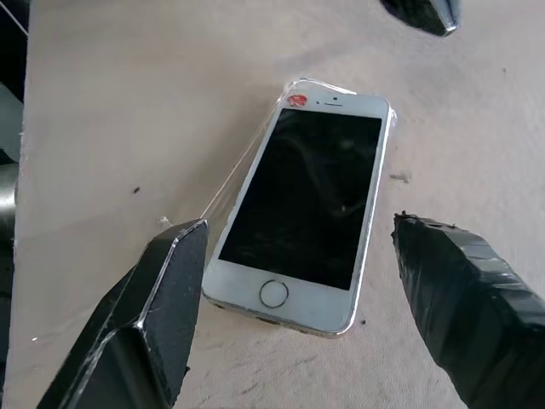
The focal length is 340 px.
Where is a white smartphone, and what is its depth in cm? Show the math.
Position in the image: (304, 213)
Endpoints: (241, 188), (372, 222)
Span in pixels = sqrt((372 - 241)**2 + (222 - 188)**2) = 135 px
Actual span ~ 5.7 cm
Distance from the camera = focal length * actual span / span in pixels = 340 * 5.7 / 135 = 14.4 cm
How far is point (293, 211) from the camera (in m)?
0.14
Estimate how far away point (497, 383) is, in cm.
6.1
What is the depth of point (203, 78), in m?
0.20
